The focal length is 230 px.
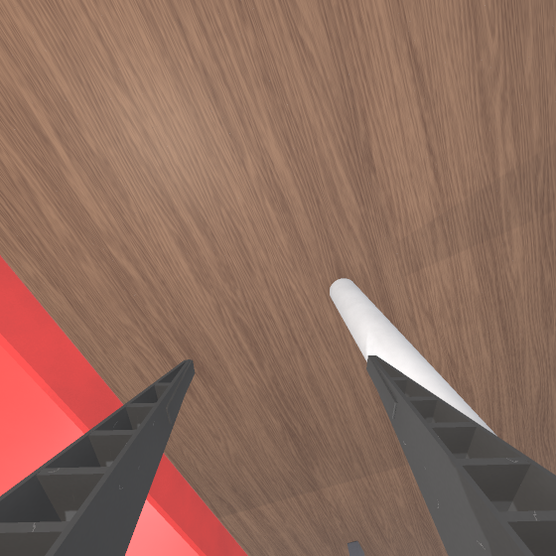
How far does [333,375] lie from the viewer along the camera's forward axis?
35.17 inches

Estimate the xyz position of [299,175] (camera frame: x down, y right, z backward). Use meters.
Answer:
(-0.296, 0.061, -0.669)

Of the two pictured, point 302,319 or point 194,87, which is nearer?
point 194,87

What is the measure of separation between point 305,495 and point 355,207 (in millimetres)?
1334

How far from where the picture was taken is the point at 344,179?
67.2cm

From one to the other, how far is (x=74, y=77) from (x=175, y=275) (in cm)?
56.1

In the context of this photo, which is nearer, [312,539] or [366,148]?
[366,148]

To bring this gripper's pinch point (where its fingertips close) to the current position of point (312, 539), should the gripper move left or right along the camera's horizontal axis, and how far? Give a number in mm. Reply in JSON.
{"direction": "right", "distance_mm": 180}

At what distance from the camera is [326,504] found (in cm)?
113.9

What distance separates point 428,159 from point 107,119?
0.888 metres

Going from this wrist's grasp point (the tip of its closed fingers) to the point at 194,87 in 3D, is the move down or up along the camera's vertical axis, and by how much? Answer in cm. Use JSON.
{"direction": "up", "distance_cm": 53.5}

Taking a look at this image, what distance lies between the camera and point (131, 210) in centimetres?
69.8

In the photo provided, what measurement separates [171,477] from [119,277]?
746 mm

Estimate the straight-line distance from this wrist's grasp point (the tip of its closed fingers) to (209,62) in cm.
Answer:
77.2

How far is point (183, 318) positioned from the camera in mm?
812

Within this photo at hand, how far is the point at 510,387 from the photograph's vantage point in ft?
3.004

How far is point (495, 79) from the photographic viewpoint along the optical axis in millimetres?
599

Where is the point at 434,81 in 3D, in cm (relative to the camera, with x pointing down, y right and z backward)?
(-50.7, 40.4, -60.0)

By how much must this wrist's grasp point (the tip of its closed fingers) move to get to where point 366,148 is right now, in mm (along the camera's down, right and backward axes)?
(-404, 247, -535)

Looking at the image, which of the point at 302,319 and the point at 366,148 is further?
the point at 302,319

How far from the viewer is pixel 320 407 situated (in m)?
0.943

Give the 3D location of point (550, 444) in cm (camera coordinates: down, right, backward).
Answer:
(72.7, 119.2, -101.5)

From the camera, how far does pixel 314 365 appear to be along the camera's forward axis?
0.878 metres

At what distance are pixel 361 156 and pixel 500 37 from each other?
40.9 centimetres

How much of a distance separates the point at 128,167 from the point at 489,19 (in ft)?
3.256
